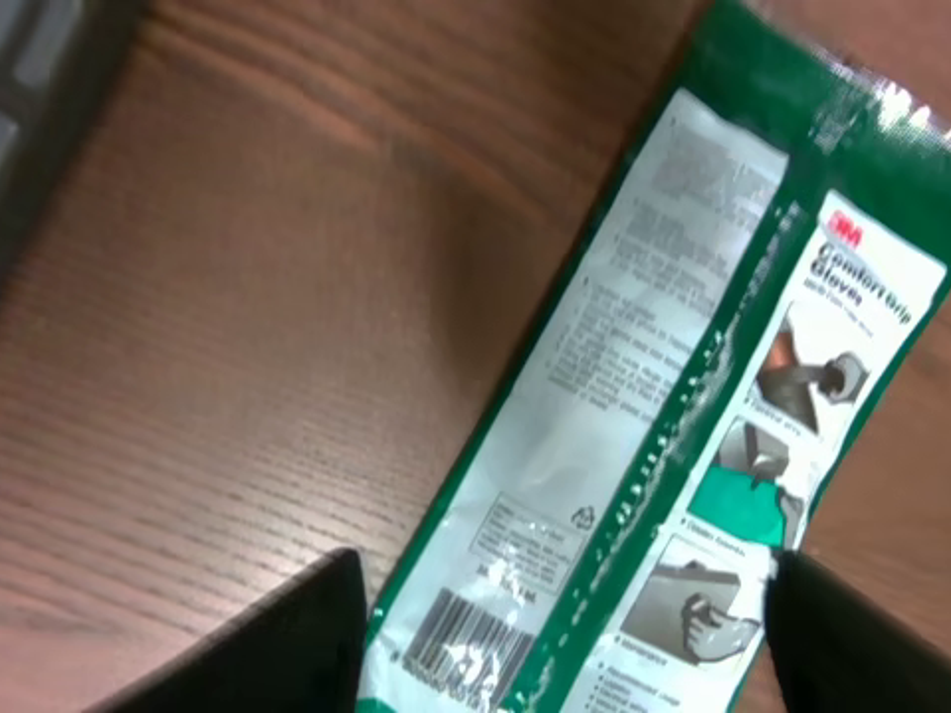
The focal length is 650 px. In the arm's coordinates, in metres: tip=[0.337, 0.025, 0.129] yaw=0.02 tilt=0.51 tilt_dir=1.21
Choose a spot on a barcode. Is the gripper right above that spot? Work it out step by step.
Barcode: at (466, 652)
Where the gripper would land: (483, 460)
Error right in the picture ≈ -0.005 m
Error up in the picture ≈ -0.065 m
Picture right, in the arm's axes = (cos(yaw), sin(yaw)) = (cos(0.02), sin(0.02)) = (1.000, 0.020)
Picture up, in the arm's axes = (-sin(yaw), cos(yaw)) = (-0.020, 1.000)
Move = error right × picture right + error up × picture up = -0.005 × (1.000, 0.020) + (-0.065) × (-0.020, 1.000) = (-0.004, -0.065) m
Target = tip + move = (0.337, 0.025) + (-0.004, -0.065) = (0.333, -0.040) m
Distance to move = √((-0.004)² + (-0.065)²) = 0.065 m
Lined up (within 0.02 m)? 0.065 ≥ 0.02, so no
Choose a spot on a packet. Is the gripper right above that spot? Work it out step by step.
Packet: at (797, 208)
Where the gripper would land: (483, 460)
Error right in the picture ≈ 0.114 m
Error up in the picture ≈ 0.091 m
Picture right, in the arm's axes = (cos(yaw), sin(yaw)) = (cos(0.02), sin(0.02)) = (1.000, 0.020)
Picture up, in the arm's axes = (-sin(yaw), cos(yaw)) = (-0.020, 1.000)
Move = error right × picture right + error up × picture up = 0.114 × (1.000, 0.020) + 0.091 × (-0.020, 1.000) = (0.112, 0.093) m
Target = tip + move = (0.337, 0.025) + (0.112, 0.093) = (0.449, 0.118) m
Distance to move = √(0.112² + 0.093²) = 0.146 m
Lined up (within 0.02 m)? 0.146 ≥ 0.02, so no
